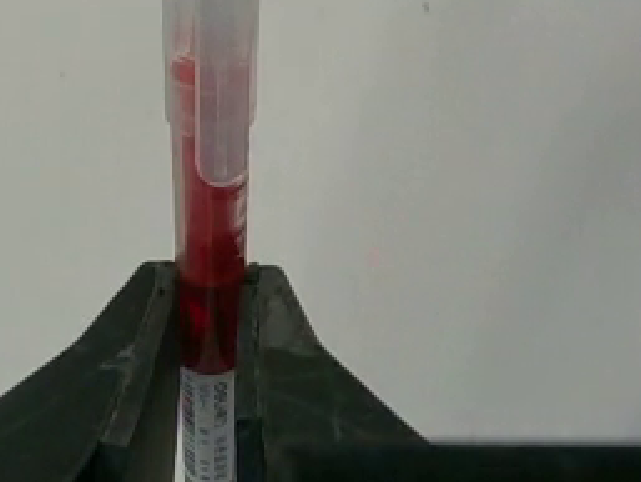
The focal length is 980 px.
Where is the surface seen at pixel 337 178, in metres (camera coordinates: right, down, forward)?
(0.006, -0.022, 0.346)

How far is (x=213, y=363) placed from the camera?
13.8 centimetres

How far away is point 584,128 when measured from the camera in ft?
1.002

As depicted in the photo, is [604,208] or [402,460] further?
[604,208]

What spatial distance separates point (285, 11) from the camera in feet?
1.225

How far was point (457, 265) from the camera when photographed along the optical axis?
317 millimetres

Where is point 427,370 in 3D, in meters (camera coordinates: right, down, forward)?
(0.033, 0.040, 0.314)

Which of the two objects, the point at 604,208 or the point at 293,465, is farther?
the point at 604,208

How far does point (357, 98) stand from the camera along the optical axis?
0.348 m

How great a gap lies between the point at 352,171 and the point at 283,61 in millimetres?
57

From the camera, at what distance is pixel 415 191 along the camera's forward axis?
33.0cm

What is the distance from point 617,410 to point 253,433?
22.0 cm

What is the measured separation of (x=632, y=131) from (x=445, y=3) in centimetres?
8.2

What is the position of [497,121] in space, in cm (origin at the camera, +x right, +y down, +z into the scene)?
(5.7, -3.9, 32.0)

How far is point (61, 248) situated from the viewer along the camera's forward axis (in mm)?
405

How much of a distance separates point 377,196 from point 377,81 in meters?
0.042

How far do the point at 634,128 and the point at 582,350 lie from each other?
0.068 m

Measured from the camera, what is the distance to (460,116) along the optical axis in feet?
1.075

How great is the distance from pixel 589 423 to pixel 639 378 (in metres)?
0.019

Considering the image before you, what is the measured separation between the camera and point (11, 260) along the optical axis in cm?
41.8
